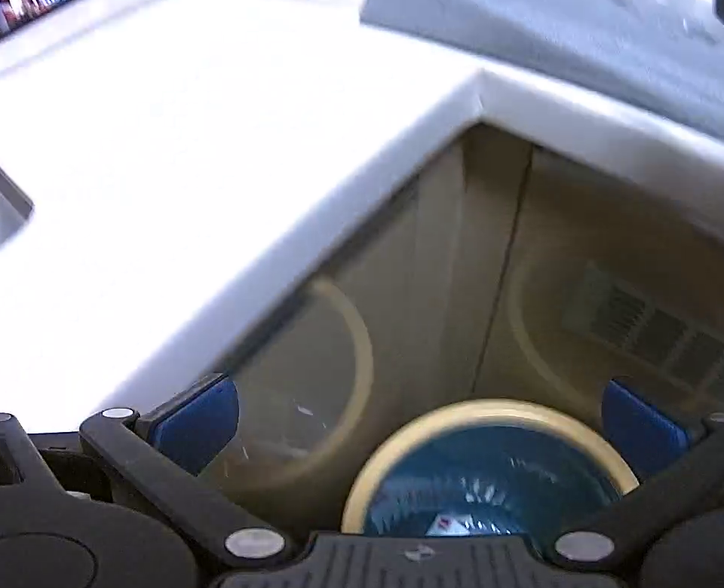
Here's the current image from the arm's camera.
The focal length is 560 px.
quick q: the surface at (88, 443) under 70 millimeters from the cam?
no
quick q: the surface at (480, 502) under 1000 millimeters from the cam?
yes
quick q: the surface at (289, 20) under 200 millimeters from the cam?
no
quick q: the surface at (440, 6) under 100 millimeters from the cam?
no
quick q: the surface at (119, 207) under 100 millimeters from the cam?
no
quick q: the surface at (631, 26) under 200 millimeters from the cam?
no
